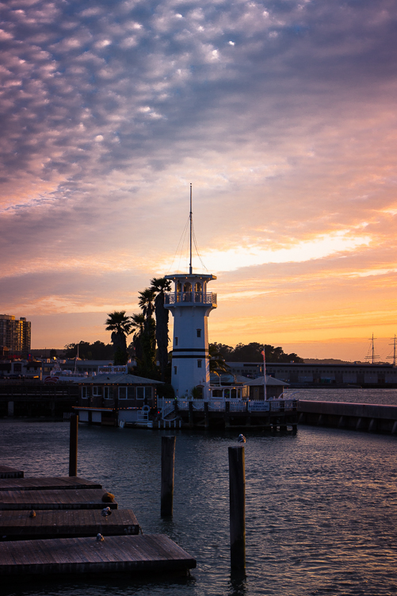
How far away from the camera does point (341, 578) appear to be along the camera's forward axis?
17.6m

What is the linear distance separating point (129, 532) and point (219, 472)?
634 inches

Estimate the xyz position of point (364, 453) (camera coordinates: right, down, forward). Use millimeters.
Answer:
(10999, 10356, 45500)

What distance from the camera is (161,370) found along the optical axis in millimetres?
73432

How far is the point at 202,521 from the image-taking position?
23608mm

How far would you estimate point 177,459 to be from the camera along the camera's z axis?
40.2 m

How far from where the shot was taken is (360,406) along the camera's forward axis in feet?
207

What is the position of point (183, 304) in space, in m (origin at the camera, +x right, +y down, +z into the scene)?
(-1.45, 0.65, 64.74)

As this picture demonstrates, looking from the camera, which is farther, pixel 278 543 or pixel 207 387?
pixel 207 387

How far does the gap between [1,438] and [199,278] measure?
23.9 metres

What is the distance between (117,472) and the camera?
34847mm

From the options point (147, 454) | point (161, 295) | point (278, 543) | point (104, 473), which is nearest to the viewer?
point (278, 543)

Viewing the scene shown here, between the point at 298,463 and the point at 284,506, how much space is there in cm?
1330

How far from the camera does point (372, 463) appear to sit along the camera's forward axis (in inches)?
1601

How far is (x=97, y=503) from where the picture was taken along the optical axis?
76.1 feet

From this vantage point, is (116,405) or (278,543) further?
(116,405)

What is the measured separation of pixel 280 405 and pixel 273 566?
4126cm

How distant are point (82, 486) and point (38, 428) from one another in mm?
40339

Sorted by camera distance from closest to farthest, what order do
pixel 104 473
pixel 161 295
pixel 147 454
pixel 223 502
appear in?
pixel 223 502 → pixel 104 473 → pixel 147 454 → pixel 161 295

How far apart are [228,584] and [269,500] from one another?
37.7 ft

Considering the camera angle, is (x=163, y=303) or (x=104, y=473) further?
(x=163, y=303)

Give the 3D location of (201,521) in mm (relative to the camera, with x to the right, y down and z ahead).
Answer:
(105, 7780, 23591)

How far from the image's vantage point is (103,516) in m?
20.8
